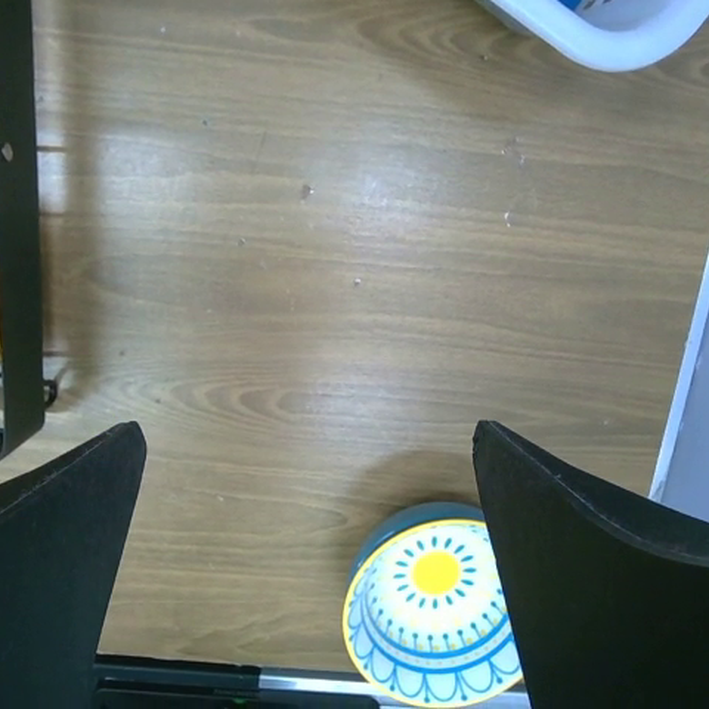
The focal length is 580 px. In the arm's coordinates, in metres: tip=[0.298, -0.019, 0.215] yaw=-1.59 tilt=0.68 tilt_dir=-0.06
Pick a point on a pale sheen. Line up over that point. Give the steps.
Pale sheen: pixel (355, 177)
Where the gripper would land: (309, 327)
Error right in the image ≈ 0.028 m
Error up in the image ≈ 0.087 m
Image right, in the arm's axes = (cos(yaw), sin(yaw)) = (cos(-1.59), sin(-1.59)) = (-0.019, -1.000)
Image up, in the arm's axes = (-sin(yaw), cos(yaw)) = (1.000, -0.019)
Move = error right × image right + error up × image up = 0.028 × (-0.019, -1.000) + 0.087 × (1.000, -0.019) = (0.086, -0.030) m
New position = tip + move = (0.298, -0.019) + (0.086, -0.030) = (0.384, -0.049) m
Length of the move = √(0.086² + (-0.030)²) = 0.091 m
Lined up already (within 0.02 m)? 0.091 ≥ 0.02, so no
